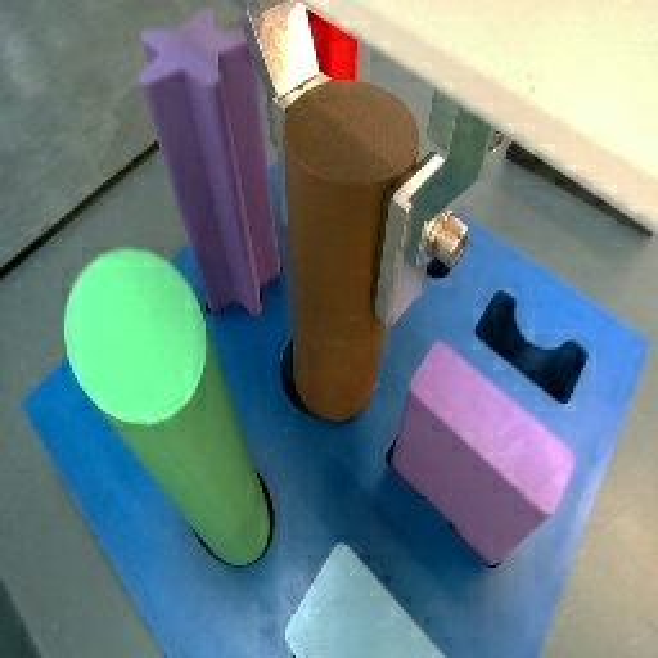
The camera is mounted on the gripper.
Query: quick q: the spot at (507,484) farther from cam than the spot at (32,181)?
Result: No.
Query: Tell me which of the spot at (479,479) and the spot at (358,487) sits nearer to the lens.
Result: the spot at (479,479)
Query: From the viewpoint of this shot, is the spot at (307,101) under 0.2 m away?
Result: Yes.
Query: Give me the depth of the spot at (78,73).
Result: 0.326 m or so.
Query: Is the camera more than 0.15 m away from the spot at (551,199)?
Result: Yes.
